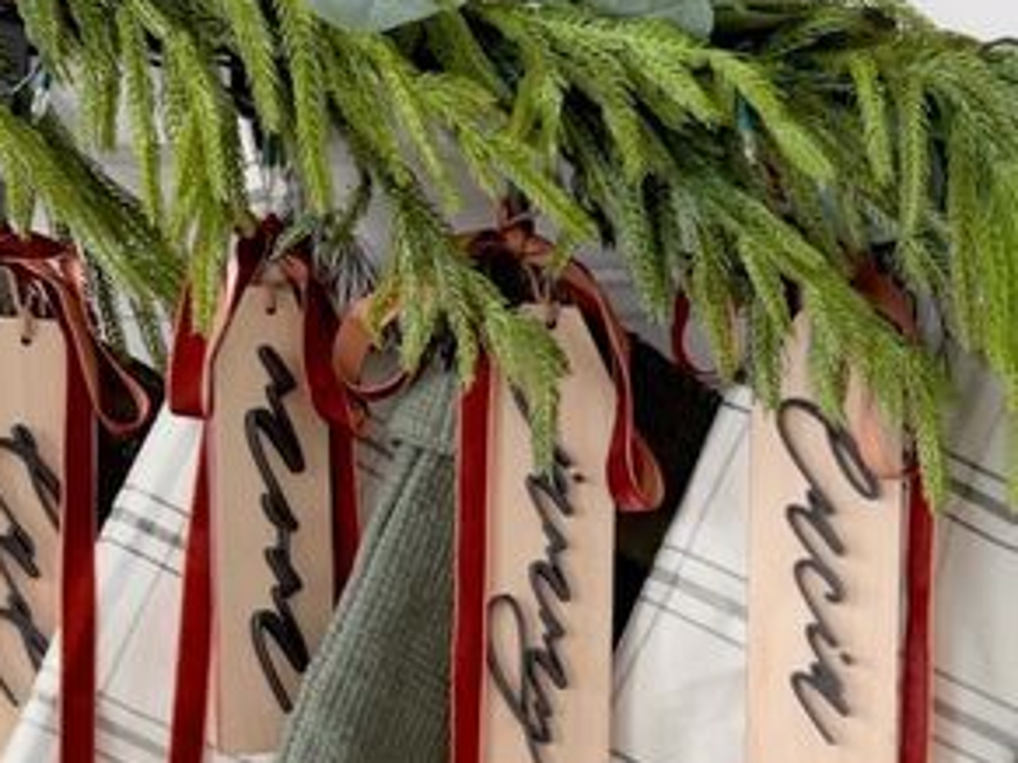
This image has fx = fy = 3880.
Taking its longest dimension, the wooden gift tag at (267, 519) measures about 0.7 ft.
